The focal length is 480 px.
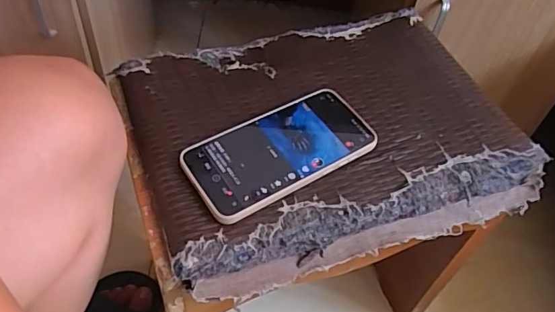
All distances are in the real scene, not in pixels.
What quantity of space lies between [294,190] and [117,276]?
476 millimetres

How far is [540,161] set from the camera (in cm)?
45.9

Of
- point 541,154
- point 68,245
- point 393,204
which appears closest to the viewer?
point 68,245

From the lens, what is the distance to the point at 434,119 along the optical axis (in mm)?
466

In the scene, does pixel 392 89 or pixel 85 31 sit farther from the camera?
pixel 85 31

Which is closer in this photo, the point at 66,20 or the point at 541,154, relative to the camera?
the point at 541,154

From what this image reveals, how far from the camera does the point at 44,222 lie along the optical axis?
0.316 m

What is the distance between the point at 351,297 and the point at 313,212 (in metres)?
0.454

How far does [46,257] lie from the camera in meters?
0.329

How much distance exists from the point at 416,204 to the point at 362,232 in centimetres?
5.3

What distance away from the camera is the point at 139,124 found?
1.453ft

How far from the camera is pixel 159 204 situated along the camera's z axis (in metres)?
0.391

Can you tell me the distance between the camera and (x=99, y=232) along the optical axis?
385mm

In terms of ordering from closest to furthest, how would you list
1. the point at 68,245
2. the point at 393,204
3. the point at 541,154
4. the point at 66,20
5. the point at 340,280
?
the point at 68,245, the point at 393,204, the point at 541,154, the point at 66,20, the point at 340,280

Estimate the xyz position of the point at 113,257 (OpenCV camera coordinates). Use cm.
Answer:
(-27.0, 16.8, 79.1)

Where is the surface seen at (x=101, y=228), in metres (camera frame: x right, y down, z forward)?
(-0.141, 0.059, 0.385)

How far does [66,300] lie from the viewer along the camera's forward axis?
1.282ft

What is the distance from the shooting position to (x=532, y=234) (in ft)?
2.927

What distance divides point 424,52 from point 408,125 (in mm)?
125

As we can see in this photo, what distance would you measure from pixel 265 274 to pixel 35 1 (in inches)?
21.47

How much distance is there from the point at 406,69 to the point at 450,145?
11.1 centimetres

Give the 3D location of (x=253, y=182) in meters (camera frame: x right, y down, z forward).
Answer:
(-0.019, 0.022, 0.393)

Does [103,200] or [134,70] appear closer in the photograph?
[103,200]
